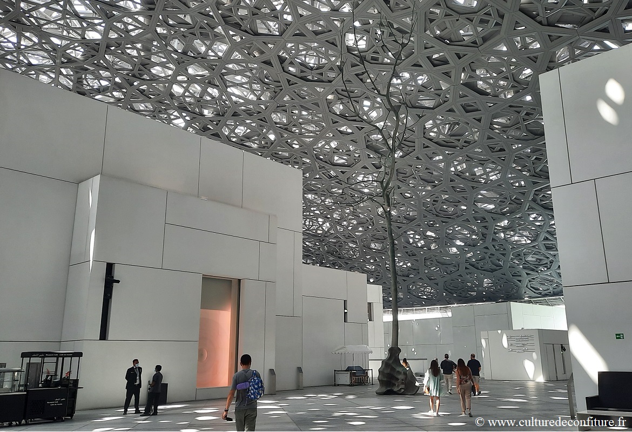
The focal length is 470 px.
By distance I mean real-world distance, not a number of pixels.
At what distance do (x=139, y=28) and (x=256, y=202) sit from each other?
10573mm

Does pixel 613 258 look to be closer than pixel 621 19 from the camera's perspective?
Yes

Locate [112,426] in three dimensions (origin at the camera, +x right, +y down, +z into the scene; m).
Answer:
(-3.99, 4.13, 9.29)

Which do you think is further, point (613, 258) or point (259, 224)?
point (259, 224)

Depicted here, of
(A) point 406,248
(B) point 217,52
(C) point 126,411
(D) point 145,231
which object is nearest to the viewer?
(C) point 126,411

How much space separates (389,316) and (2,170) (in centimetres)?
3671

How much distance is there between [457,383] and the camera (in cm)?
1071

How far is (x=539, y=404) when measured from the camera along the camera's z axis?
42.4 ft

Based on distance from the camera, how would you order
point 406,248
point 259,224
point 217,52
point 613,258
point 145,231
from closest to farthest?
point 613,258 < point 145,231 < point 259,224 < point 217,52 < point 406,248

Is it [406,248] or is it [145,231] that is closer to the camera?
[145,231]

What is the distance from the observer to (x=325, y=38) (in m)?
22.1

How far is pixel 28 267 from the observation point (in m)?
13.5

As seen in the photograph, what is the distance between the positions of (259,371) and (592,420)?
11154mm

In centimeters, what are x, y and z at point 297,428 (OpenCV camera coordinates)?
(-34, 389, 870)

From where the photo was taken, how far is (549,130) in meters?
10.7

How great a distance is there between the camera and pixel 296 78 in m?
25.2

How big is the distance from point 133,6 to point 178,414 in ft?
60.4

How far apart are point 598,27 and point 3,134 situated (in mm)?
21774

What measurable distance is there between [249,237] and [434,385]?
9.27 metres

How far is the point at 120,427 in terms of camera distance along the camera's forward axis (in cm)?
910

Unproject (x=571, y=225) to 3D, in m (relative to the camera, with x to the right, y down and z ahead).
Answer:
(5.38, 0.20, 9.99)

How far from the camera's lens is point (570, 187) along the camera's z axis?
10.2m

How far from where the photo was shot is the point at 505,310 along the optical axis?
1302 inches
